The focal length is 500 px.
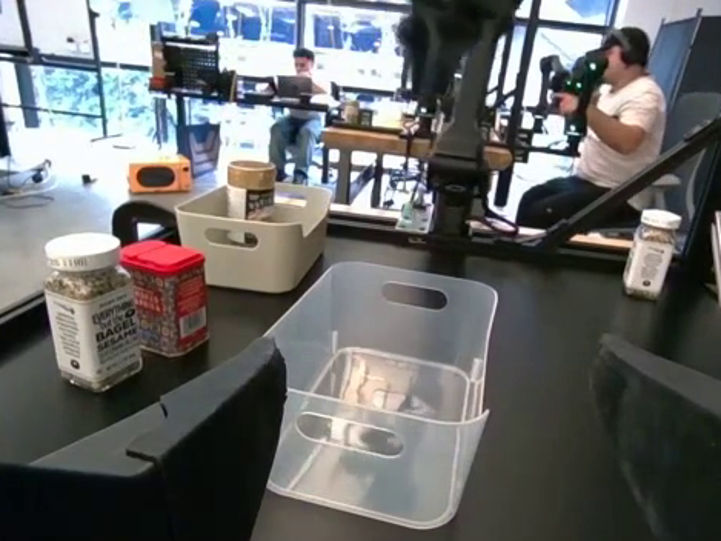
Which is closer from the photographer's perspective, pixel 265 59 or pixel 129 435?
pixel 129 435

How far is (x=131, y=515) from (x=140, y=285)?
0.408 m

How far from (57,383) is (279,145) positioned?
10.314 feet

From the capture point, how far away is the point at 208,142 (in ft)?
11.090

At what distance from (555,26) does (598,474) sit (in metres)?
3.476

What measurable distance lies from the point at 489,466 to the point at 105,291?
0.975ft

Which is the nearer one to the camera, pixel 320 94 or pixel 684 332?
pixel 684 332

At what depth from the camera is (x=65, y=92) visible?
3822mm

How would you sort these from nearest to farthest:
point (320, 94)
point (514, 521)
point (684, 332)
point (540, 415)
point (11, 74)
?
point (514, 521) < point (540, 415) < point (684, 332) < point (320, 94) < point (11, 74)

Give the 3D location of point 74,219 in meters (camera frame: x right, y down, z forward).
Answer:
(-1.849, -0.333, 3.335)

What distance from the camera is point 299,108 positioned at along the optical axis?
10.290ft

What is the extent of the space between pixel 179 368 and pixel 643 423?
40.2cm

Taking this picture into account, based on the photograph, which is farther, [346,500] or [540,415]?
[540,415]

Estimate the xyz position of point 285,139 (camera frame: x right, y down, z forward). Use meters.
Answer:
(-0.497, -0.876, 3.369)

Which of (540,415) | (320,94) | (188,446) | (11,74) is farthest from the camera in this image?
(11,74)

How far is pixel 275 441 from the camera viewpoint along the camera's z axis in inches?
3.85

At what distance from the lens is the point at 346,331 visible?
0.458m

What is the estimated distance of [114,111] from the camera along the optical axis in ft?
12.463

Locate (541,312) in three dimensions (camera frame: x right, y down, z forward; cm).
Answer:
(21.3, 5.0, 57.0)

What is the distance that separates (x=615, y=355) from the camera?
9.2 centimetres

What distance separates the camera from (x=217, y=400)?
7.6 centimetres

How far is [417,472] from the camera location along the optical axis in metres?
0.274

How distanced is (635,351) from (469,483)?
258mm
